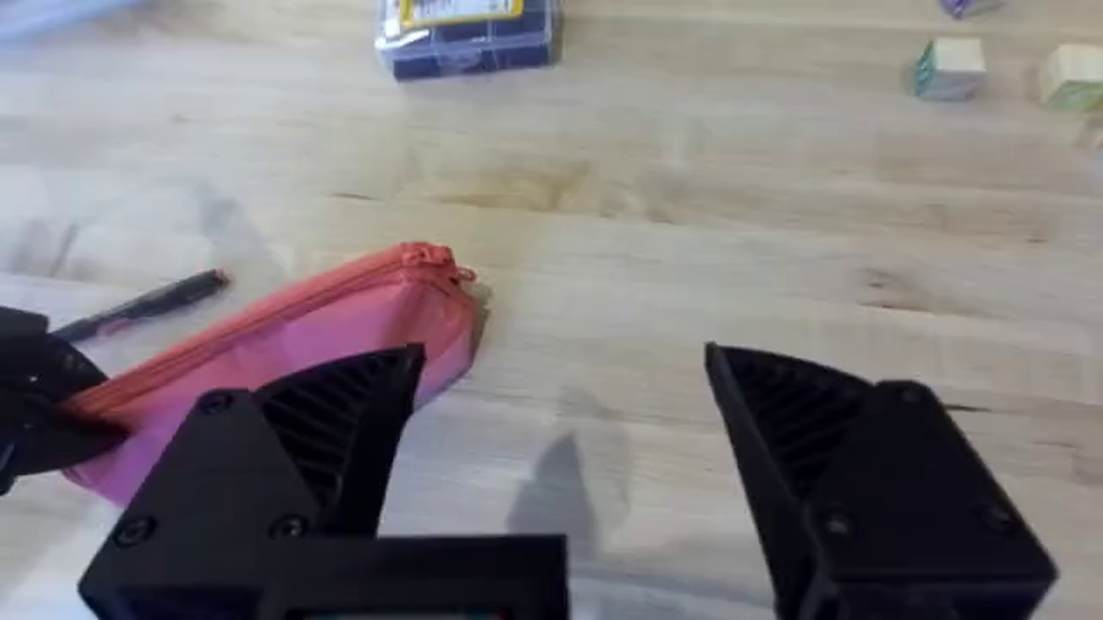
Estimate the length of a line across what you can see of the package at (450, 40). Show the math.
True size ≈ 13.5 cm
Endpoints: (376, 40), (555, 40)
Size in the image = 555 - 376 = 179 px
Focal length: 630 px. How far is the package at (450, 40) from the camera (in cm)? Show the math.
Depth = focal length · true size / size in the image = 630 · 13.5 / 179 = 47.5 cm
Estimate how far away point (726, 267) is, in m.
0.412
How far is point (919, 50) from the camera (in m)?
0.462
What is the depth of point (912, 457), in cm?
11.9
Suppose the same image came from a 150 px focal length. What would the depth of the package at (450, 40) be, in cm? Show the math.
Depth = focal length · true size / size in the image = 150 · 13.5 / 179 = 11.3 cm
